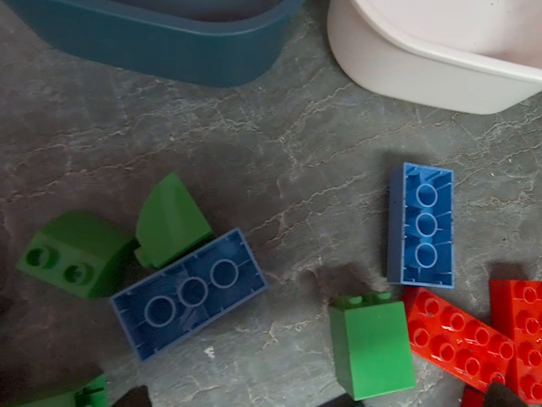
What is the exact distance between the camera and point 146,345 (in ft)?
0.534

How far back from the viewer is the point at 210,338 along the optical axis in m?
0.183

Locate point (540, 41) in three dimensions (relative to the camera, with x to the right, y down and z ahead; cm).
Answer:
(18.0, -10.1, 20.5)

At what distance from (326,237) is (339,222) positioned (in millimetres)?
12

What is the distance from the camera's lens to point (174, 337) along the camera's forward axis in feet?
0.539

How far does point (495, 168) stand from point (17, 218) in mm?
283

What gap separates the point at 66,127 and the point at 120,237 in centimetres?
6.9

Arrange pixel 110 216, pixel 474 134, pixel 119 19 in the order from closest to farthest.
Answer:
pixel 119 19 → pixel 110 216 → pixel 474 134

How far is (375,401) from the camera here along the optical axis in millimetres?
182

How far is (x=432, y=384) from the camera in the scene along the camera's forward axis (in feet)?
0.609

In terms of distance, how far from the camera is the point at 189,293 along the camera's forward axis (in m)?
0.168

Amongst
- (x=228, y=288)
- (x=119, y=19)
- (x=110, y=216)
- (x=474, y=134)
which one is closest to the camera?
(x=119, y=19)

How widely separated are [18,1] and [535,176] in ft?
0.987

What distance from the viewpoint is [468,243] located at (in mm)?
203

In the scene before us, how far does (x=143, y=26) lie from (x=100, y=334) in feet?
0.448

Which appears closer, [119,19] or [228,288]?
[119,19]

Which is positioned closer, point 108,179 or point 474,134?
point 108,179

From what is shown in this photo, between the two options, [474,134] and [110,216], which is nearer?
[110,216]

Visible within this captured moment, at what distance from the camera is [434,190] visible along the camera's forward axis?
0.185 meters

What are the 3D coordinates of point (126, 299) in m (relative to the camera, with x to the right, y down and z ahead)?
(-0.065, 0.041, 0.166)

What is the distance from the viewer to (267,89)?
213 millimetres

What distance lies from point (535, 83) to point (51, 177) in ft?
0.825

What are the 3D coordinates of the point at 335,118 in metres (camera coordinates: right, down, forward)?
(0.042, -0.050, 0.212)
